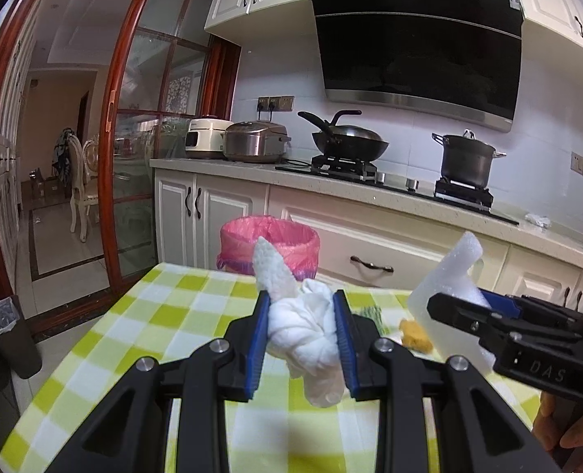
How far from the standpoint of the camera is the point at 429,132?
975 millimetres

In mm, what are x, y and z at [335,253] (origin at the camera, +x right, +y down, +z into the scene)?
(127, 50, 733)

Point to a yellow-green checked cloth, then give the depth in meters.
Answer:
[160,311], 0.369 meters

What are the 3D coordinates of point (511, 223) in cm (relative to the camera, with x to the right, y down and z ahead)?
(56.8, -3.4, 46.9)

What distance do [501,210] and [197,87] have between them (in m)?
1.87

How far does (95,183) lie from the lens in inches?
52.72

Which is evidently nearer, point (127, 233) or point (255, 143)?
point (255, 143)

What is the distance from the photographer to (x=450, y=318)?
0.12 metres

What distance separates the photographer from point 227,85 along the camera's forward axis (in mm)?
1440

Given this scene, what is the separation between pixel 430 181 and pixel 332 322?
44.96 inches

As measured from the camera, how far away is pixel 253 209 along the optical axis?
0.86 meters

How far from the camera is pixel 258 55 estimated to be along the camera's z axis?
1319mm

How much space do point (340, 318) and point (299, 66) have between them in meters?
1.49

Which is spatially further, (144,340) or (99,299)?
(99,299)

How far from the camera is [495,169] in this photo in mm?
841

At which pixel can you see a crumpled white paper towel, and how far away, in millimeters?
(303, 331), 109 millimeters

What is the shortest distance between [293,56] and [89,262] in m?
2.04

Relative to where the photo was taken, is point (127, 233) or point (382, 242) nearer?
point (382, 242)

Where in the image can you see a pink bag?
(271, 244)

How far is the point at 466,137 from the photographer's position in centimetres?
62.4

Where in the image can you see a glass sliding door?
[140,172]
